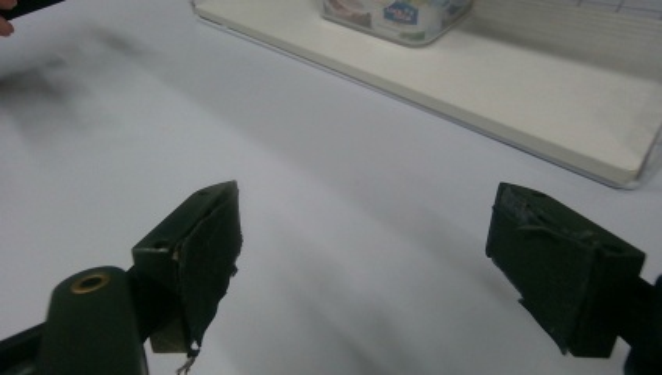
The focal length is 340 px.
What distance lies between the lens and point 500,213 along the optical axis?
0.295 ft

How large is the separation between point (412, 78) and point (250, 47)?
0.160 meters

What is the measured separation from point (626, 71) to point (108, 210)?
0.325 meters

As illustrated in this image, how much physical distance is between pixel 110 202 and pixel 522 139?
24.4cm

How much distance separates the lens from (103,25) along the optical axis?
379 mm

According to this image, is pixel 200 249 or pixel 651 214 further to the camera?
pixel 651 214

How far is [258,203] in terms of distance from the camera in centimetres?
19.1

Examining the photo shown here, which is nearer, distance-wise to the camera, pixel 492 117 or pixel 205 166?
pixel 492 117

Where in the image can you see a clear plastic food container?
[394, 17]

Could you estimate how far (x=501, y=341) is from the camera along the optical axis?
133 mm

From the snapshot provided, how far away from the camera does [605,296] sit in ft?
0.212

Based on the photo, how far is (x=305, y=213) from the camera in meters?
0.183

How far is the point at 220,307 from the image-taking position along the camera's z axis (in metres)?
0.155

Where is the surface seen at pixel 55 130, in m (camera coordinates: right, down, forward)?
(-0.213, -0.044, 0.260)

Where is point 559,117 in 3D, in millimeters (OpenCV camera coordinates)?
(128, -39, 188)

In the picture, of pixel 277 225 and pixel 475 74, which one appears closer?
pixel 277 225

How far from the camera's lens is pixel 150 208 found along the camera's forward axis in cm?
19.8

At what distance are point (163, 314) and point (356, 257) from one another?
0.107m
